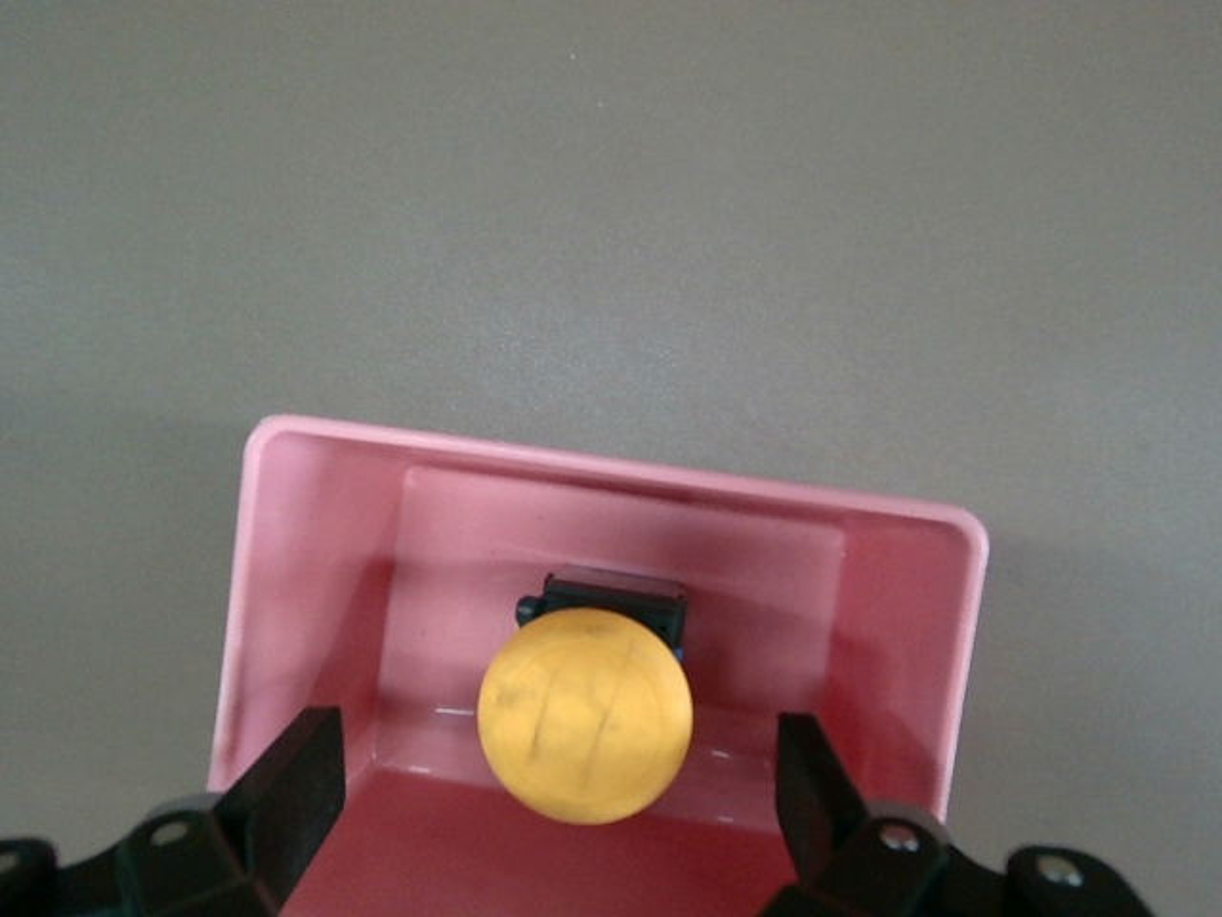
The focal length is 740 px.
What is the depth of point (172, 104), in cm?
21.6
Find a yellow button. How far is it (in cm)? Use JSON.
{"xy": [583, 696], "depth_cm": 12.9}
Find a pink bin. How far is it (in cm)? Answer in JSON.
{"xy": [392, 545], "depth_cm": 21.1}
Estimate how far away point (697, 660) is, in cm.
20.9
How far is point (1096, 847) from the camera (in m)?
0.20
